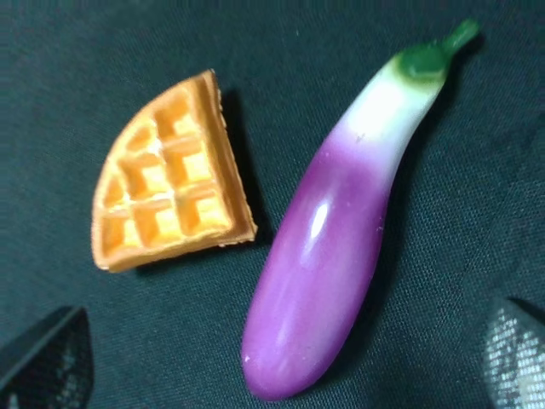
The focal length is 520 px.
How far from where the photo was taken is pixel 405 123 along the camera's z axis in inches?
9.33

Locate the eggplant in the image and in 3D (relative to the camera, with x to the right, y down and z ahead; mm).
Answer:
(324,256), at (22, 23, 230)

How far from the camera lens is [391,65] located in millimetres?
242

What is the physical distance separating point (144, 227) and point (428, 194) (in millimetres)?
144

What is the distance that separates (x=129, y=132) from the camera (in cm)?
25.9

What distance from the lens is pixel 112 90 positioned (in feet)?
0.966

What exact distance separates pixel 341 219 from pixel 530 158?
0.100 metres

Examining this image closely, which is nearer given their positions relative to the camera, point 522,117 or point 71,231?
point 522,117

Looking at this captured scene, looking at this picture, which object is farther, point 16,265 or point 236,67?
point 16,265

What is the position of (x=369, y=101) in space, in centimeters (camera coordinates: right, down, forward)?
(4.4, -4.8, 24.0)

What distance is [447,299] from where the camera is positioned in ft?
0.860

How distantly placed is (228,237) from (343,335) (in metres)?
0.073

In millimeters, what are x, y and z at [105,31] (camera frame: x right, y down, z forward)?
(-95, -98, 293)

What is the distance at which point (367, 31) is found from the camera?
0.264m

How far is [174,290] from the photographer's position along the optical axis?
294 mm

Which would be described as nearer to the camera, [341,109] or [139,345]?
[341,109]

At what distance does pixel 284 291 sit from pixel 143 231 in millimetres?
80

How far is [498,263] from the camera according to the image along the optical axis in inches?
10.09
